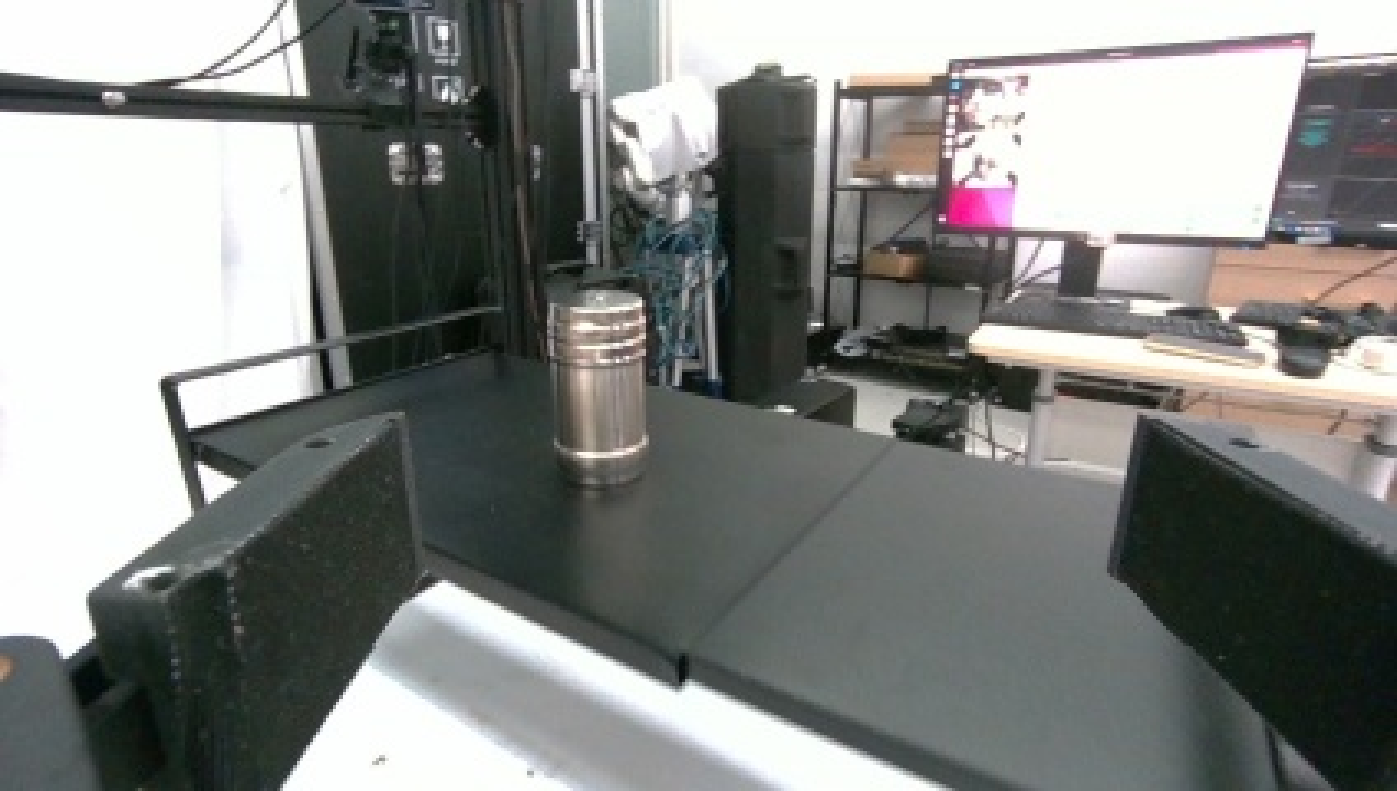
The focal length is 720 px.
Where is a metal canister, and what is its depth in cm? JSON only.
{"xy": [598, 390], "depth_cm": 29.8}
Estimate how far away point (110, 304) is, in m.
1.461
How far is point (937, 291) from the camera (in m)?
3.240
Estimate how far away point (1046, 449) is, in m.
1.614
